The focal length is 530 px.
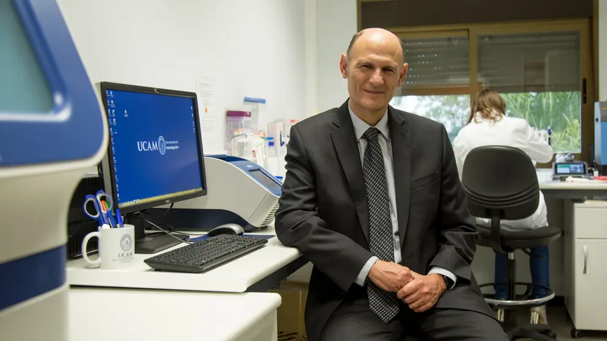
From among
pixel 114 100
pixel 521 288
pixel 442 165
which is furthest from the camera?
pixel 521 288

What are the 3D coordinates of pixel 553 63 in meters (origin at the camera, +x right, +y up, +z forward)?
(2.02, 0.87, 4.27)

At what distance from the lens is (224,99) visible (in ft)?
8.54

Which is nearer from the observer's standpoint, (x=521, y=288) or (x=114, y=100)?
(x=114, y=100)

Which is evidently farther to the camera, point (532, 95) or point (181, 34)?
point (532, 95)

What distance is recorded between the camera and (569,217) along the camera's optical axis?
10.4 feet

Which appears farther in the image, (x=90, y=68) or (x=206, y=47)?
(x=206, y=47)

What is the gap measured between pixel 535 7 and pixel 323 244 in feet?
12.2

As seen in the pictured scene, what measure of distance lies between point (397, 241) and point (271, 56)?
2155 millimetres

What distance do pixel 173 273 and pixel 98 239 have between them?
0.27 m

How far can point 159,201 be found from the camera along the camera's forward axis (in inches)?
58.7

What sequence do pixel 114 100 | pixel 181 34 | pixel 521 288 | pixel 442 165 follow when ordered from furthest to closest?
1. pixel 521 288
2. pixel 181 34
3. pixel 442 165
4. pixel 114 100

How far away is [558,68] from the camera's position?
4.25 meters

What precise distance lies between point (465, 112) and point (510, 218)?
1.98 metres

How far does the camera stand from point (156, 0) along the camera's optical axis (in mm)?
2012

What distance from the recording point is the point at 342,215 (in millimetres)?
1495

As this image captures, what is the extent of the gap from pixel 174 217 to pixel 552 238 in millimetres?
1928

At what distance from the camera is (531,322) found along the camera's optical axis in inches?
119

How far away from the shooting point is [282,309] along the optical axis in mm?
2117

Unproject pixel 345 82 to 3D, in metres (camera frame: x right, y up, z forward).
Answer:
(0.35, 0.74, 4.43)

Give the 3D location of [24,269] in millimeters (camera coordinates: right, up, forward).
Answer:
(-243, -86, 460)

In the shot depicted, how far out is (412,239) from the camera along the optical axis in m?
1.49

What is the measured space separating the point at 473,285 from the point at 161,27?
4.82ft
